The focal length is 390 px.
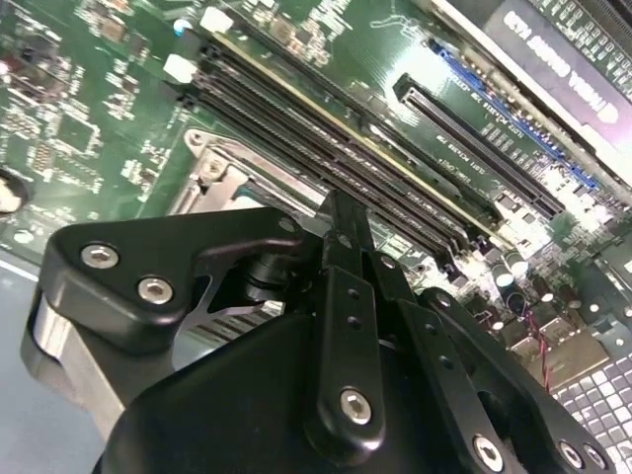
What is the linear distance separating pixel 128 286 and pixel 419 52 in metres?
0.132

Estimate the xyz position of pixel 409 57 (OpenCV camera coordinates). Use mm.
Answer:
(36, -68, 148)

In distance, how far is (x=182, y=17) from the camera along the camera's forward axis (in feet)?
0.473

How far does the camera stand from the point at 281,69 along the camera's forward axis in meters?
0.150

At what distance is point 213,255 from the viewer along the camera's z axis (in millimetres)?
89

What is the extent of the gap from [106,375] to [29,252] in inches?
7.61

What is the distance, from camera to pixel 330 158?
17.0cm

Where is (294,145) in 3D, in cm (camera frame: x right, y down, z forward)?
(-0.9, -3.9, 16.9)

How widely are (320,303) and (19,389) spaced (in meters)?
0.269

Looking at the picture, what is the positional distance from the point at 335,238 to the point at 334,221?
0.061 ft

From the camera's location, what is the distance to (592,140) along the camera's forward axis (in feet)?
0.296

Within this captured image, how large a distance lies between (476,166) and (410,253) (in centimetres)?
5.4

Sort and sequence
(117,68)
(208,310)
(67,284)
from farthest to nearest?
(117,68)
(208,310)
(67,284)

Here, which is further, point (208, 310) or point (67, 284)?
point (208, 310)

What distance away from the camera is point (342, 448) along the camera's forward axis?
5.8cm

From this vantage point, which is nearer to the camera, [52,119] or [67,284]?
[67,284]

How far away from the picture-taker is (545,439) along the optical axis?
0.078 m

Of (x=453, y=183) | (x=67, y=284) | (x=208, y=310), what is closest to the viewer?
(x=67, y=284)

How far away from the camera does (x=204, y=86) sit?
152 millimetres

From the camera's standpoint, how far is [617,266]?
0.185 metres

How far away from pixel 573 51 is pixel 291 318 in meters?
0.083

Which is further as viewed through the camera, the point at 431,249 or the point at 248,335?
the point at 431,249

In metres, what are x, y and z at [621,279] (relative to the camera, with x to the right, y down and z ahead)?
(0.144, 0.021, 0.181)
